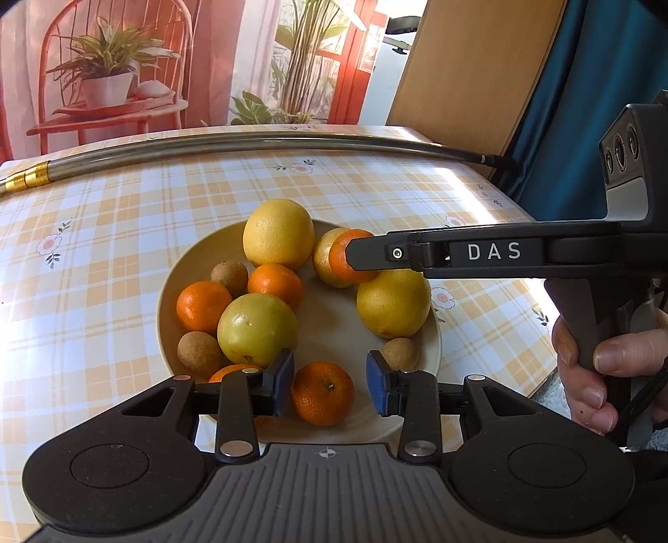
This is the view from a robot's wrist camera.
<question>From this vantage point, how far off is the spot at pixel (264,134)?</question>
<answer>39.3 cm.</answer>
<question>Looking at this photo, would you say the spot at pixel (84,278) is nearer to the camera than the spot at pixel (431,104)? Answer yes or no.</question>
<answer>Yes.</answer>
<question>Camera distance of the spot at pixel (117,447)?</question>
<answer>5.1 cm.</answer>
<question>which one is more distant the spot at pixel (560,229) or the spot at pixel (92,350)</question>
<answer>The spot at pixel (92,350).</answer>
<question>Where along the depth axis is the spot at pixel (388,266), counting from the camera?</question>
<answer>16.0 cm.</answer>
